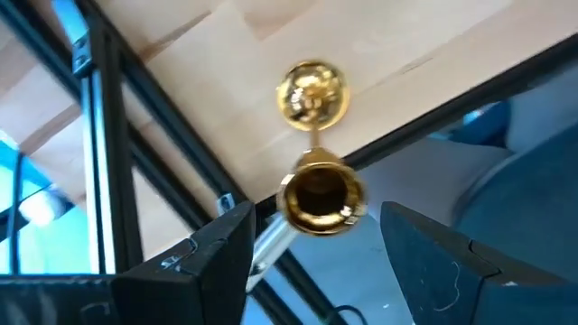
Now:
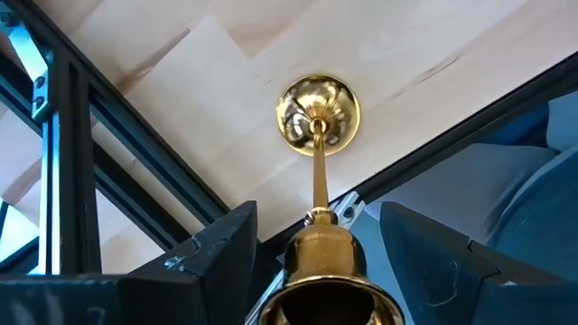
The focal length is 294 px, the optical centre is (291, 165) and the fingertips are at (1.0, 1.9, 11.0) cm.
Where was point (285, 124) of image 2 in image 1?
[285, 102]
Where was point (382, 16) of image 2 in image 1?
[374, 16]
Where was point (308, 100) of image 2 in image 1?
[305, 82]
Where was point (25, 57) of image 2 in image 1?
[68, 20]
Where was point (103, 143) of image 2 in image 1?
[125, 104]
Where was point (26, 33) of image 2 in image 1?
[72, 1]
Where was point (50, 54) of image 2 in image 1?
[90, 20]
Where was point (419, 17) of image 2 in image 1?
[408, 18]
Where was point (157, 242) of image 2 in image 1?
[161, 196]
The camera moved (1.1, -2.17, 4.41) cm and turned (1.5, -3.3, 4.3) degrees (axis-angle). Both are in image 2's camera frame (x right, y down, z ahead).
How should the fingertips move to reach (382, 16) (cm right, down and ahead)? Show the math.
In image 1: (374, 16)
Lens distortion: small
With the camera's turn undone = (374, 16) rotated by (-1.5, 3.3, -4.3) degrees = (380, 17)
Disparity in x = 380 − 382 = -2 px, too small to triangulate
Depth by eye ≈ 20.9 cm
Right of the camera ≈ 6.6 cm
Down from the camera ≈ -10.7 cm
From the fingertips = (right, down, depth) − fingertips = (6.6, -10.7, 20.9) − (1.0, 1.9, 11.0) = (5.6, -12.6, 9.9) cm
Is that point where the fingertips would close? no
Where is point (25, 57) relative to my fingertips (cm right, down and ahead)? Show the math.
In image 1: (68, 20)
Lens distortion: small
With the camera's turn undone = (68, 20) rotated by (-1.5, 3.3, -4.3) degrees = (87, 51)
Disparity in x = 87 − 25 = 62 px
Pixels from centre = 87 − 291 = -204 px
Depth = (focal length × move right − pixels from centre × move ahead) / disparity = (294 × 1.1 − (-204) × 4.41) / 62 = (323.4 − (-899.64)) / 62 = 1223.04 / 62 = 19.7 cm
Right of the camera ≈ -18.0 cm
Down from the camera ≈ -7.4 cm
From the fingertips = (right, down, depth) − fingertips = (-18.0, -7.4, 19.7) − (1.0, 1.9, 11.0) = (-19.0, -9.3, 8.7) cm
Is that point where the fingertips would close? no
